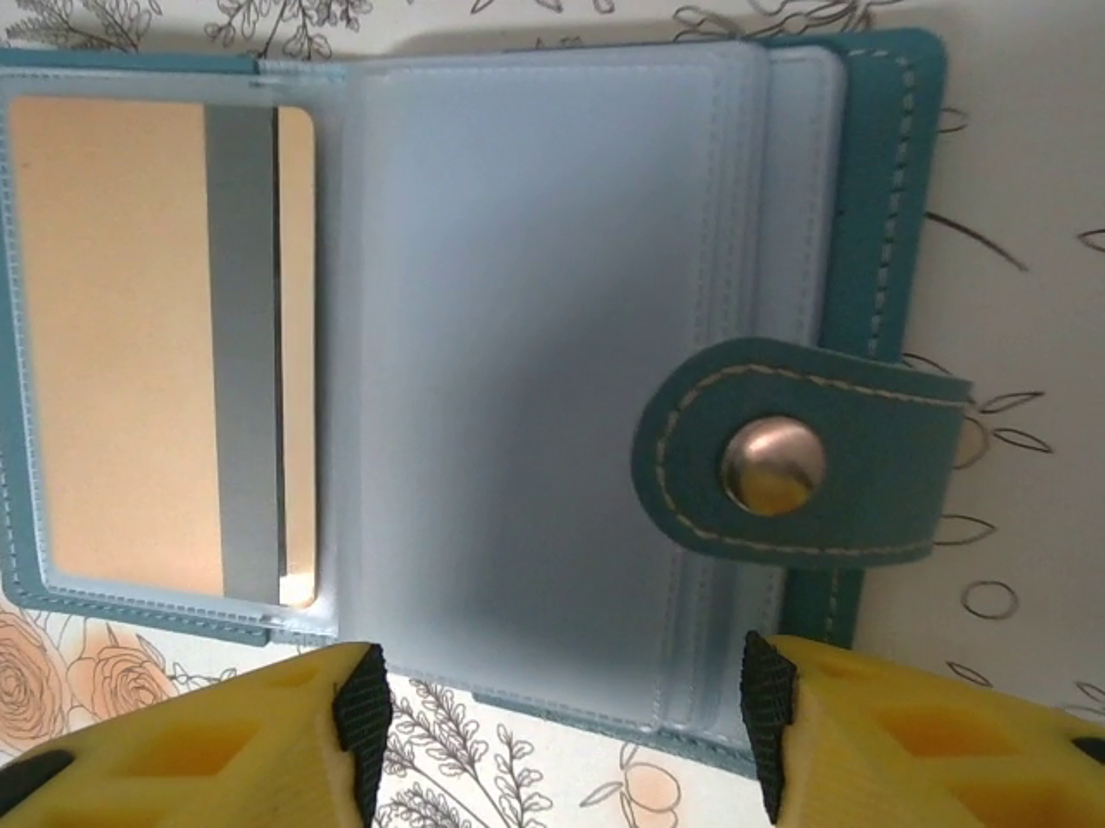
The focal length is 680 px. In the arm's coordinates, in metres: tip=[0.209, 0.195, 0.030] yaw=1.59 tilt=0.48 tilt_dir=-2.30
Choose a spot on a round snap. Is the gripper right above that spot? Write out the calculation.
Round snap: at (772, 461)
Where the gripper would land: (589, 638)
Gap right in the image ≈ 0.027 m
Gap up in the image ≈ 0.030 m
Image right, in the arm's axes = (cos(yaw), sin(yaw)) = (cos(1.59), sin(1.59)) = (-0.019, 1.000)
Image up, in the arm's axes = (-sin(yaw), cos(yaw)) = (-1.000, -0.019)
Move = gap right × image right + gap up × image up = 0.027 × (-0.019, 1.000) + 0.030 × (-1.000, -0.019) = (-0.031, 0.026) m
Goal = tip + move = (0.209, 0.195) + (-0.031, 0.026) = (0.178, 0.221) m
Length of the move = √((-0.031)² + 0.026²) = 0.040 m
Lined up (within 0.02 m)? 0.040 ≥ 0.02, so no
